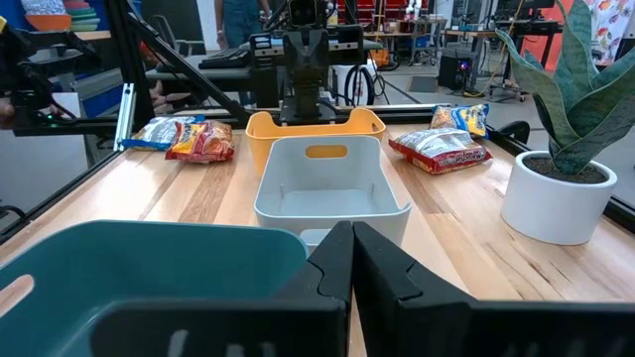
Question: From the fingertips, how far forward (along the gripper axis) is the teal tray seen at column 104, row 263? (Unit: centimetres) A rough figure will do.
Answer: Close to 14 cm.

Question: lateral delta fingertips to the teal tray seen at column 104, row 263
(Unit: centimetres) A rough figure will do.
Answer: It comes to 20 cm left.

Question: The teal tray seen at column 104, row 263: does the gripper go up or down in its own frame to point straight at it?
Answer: It's down.

